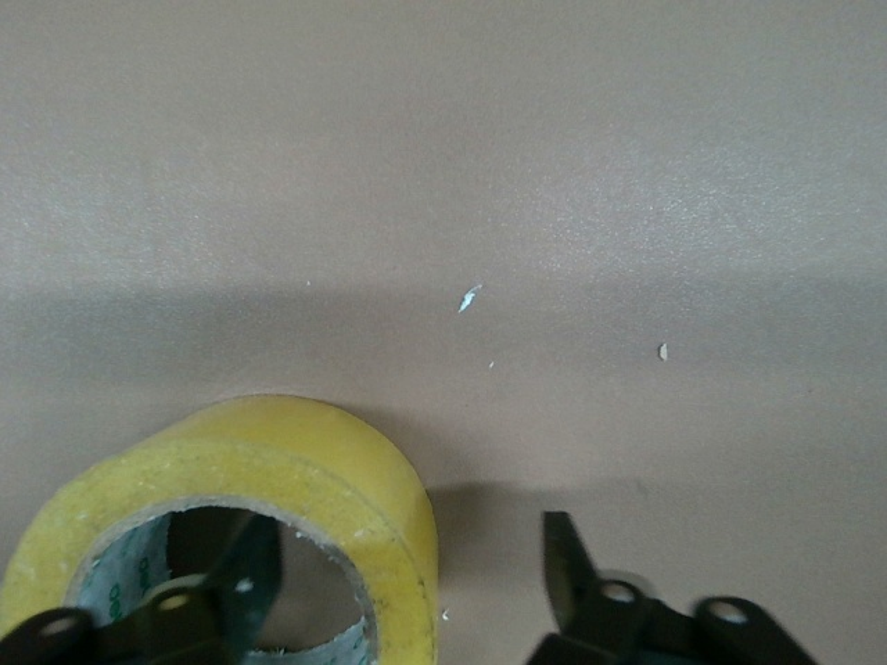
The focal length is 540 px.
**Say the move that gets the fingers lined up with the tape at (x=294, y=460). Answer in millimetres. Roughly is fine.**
left 25 mm, up 35 mm

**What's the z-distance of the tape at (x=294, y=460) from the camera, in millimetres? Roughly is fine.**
about 124 mm

